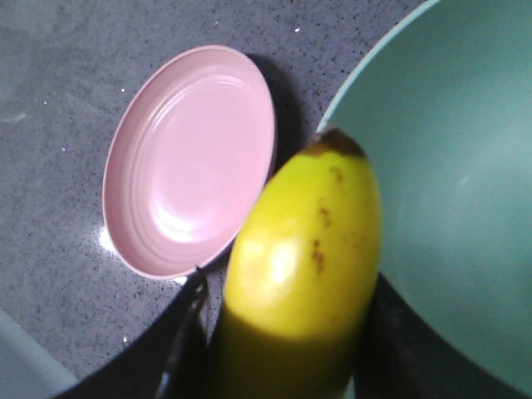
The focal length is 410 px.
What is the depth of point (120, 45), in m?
0.506
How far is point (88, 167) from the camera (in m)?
0.470
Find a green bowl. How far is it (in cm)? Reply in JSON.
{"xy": [436, 103], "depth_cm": 19.7}
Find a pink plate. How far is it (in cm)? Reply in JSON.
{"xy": [191, 154], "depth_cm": 36.7}
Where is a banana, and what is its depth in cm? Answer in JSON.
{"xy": [302, 273], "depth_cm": 8.2}
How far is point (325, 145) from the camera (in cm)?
9.5
